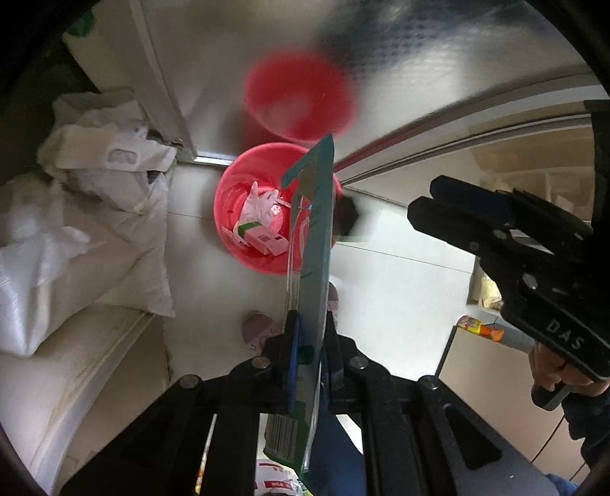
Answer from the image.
Input: Where along the depth axis is the small carton at pixel <263, 237>, counting from the camera (mm)? Number only.
Output: 484
Input: Tell me the distance between the camera and point <379, 98>. [mm] Number only.
Output: 194
Input: Next, the distance between the white glove at pixel <261, 204> and the small carton at pixel <263, 237>. [mm] Number only.
Output: 74
Input: How far from the camera would you say point <493, 310> is (mm)? Number only.
Output: 830
Input: The white glove at pixel <261, 204> vs the flat teal blister pack at pixel <315, 229>, which is nearer the lens?
Output: flat teal blister pack
